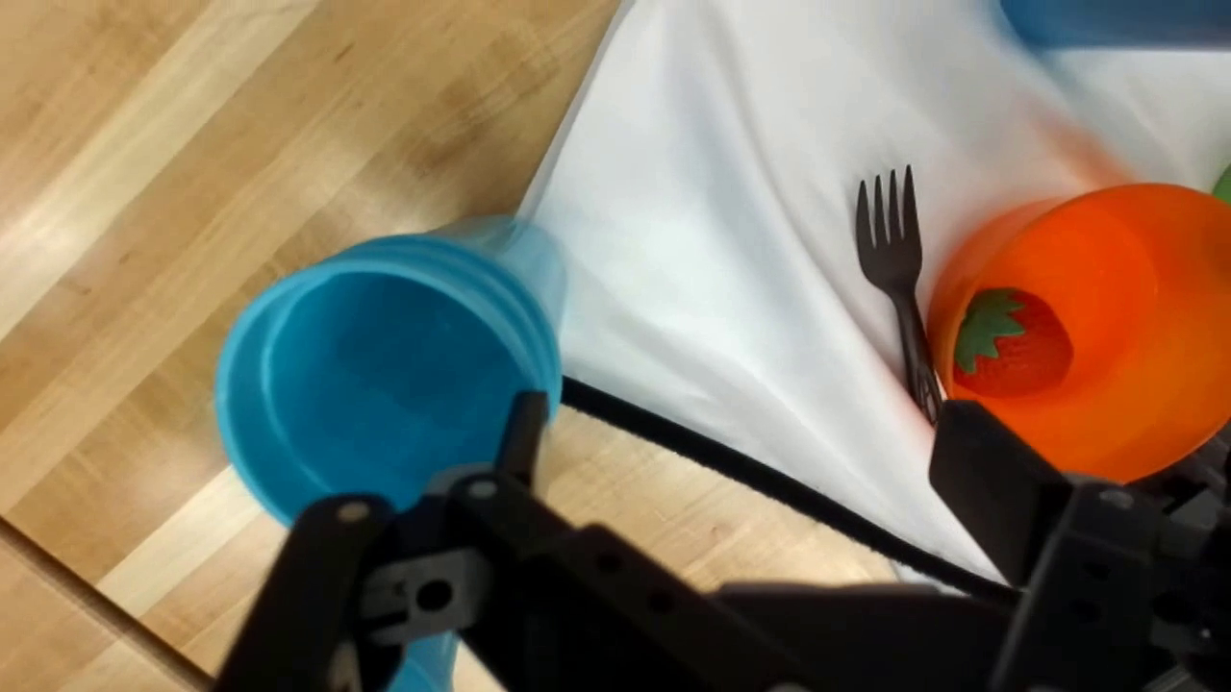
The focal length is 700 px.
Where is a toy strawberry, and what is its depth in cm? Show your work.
Position in the image: (1018, 360)
Edges: (958, 331), (1071, 360)
Size in pixels = √((1071 − 958)² + (360 − 331)²) = 117 px
Actual size ≈ 4.7 cm
Depth = focal length × actual size ÷ size in pixels = 700 × 4.7 ÷ 117 = 28.1 cm
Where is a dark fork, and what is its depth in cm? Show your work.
Position in the image: (893, 256)
Edges: (879, 176), (909, 394)
Size in pixels = √((909 − 879)² + (394 − 176)²) = 220 px
Actual size ≈ 9.9 cm
Depth = focal length × actual size ÷ size in pixels = 700 × 9.9 ÷ 220 = 31.5 cm
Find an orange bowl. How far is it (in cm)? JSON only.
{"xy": [1143, 317], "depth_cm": 30.1}
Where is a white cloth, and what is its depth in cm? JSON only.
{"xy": [693, 232], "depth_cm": 29.0}
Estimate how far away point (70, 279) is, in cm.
29.4
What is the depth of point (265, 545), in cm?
33.6
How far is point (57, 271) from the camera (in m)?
0.293
